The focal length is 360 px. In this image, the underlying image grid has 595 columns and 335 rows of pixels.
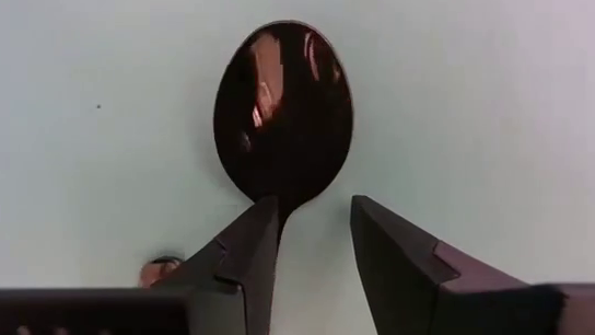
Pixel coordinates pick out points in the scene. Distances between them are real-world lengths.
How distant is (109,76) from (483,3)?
119mm

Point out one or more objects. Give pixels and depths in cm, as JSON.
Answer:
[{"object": "dark spoon", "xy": [284, 107], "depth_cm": 10.7}]

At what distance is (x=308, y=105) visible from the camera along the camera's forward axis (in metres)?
0.107

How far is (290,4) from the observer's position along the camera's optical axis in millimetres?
107

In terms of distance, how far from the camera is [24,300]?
32mm

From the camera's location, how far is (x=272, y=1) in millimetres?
106

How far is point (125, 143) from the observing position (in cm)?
11.3

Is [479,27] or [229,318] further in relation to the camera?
[479,27]

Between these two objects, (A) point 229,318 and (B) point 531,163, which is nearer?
(A) point 229,318

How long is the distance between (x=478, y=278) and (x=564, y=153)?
0.084 meters

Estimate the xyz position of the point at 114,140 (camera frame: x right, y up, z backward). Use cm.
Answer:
(-5.9, 0.9, -11.2)

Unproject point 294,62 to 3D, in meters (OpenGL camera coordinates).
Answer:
(-0.001, 0.031, -0.106)

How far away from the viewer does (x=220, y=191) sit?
0.382 ft

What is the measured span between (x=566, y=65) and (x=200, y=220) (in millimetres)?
128

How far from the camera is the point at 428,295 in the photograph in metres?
0.063

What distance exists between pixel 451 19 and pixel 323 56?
1.66 inches

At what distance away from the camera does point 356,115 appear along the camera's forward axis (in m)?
0.114

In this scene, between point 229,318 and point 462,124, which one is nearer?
point 229,318
